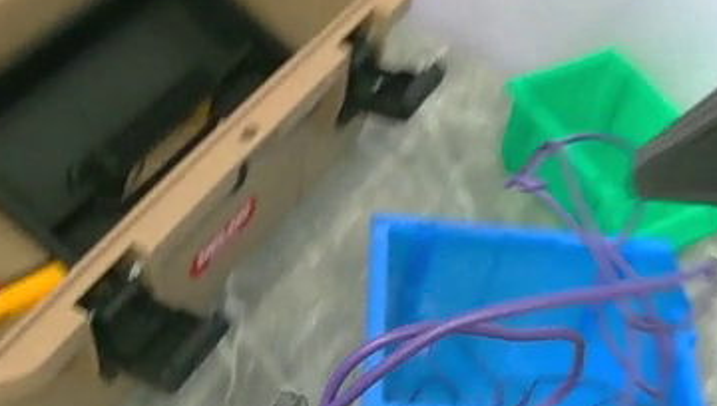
Give the depth of the spot at pixel [255, 305] relative to the camera. Reply in plain English. Its depth is about 65.7 centimetres.
Give the depth of the spot at pixel [668, 50] relative to the camera. Reply in plain English. The spot at pixel [668, 50] sits about 77.4 centimetres away.
camera to the spot at pixel [504, 22] distance pls
Reply in plain English. Close to 86.6 centimetres.
